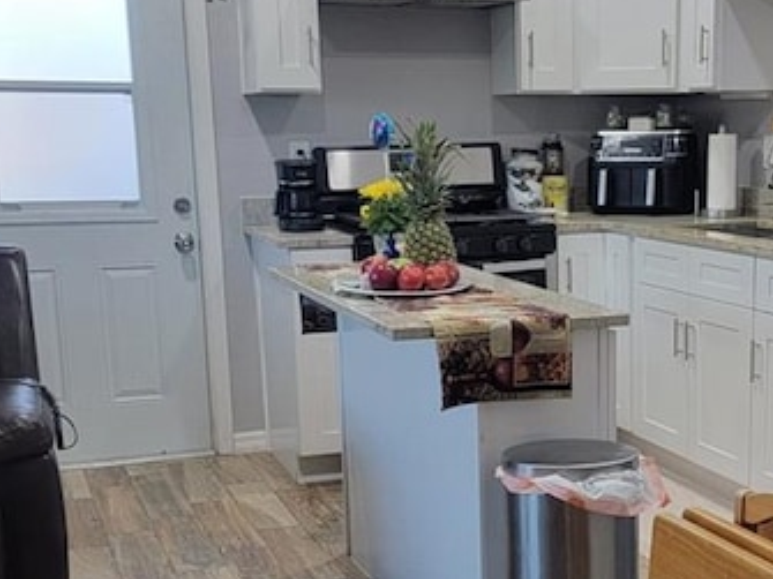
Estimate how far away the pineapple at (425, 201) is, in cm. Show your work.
Edge pixels: (426, 121), (429, 264)
Physical size ≈ 37.0 cm
Size in pixels = √((429 - 426)² + (264 - 121)²) = 143 px
Focal length ≈ 1240 px
Depth = focal length · physical size / size in pixels = 1240 · 37.0 / 143 = 320.8 cm
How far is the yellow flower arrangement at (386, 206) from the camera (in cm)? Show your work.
Edge pixels: (389, 176), (389, 236)
Physical size ≈ 16.1 cm
Size in pixels = 236 - 176 = 60 px
Depth = focal length · physical size / size in pixels = 1240 · 16.1 / 60 = 332.7 cm
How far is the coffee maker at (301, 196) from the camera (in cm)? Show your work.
Edge pixels: (297, 149), (301, 233)
Physical size ≈ 33.3 cm
Size in pixels = √((301 - 297)² + (233 - 149)²) = 84 px
Depth = focal length · physical size / size in pixels = 1240 · 33.3 / 84 = 491.6 cm
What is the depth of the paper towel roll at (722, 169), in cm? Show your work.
Edge pixels: (722, 130), (722, 219)
Physical size ≈ 35.3 cm
Size in pixels = 219 - 130 = 89 px
Depth = focal length · physical size / size in pixels = 1240 · 35.3 / 89 = 491.8 cm
